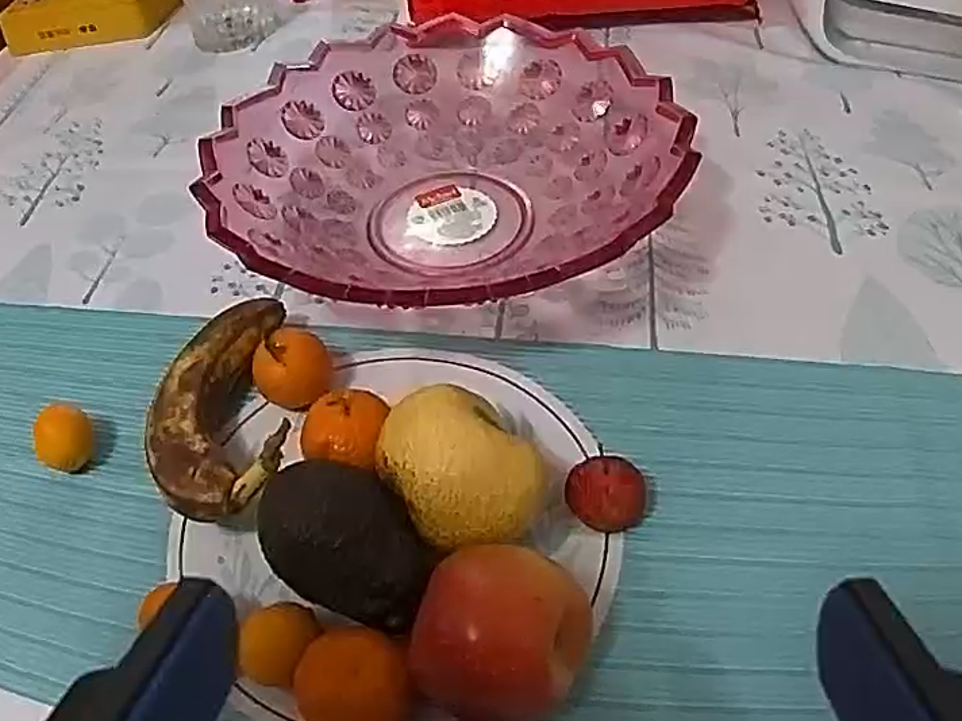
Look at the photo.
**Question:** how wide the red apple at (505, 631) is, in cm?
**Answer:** I'd put it at 6.0 cm.

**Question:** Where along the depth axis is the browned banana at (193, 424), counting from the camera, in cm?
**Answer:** It's 35.5 cm away.

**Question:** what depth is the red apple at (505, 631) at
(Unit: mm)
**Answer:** 265 mm, roughly.

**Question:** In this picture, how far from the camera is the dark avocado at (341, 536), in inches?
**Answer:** The dark avocado at (341, 536) sits about 11.7 in away.

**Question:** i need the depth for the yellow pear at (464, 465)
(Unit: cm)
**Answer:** That's 30.6 cm.

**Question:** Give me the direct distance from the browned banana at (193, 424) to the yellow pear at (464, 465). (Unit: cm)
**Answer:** It comes to 13.8 cm.

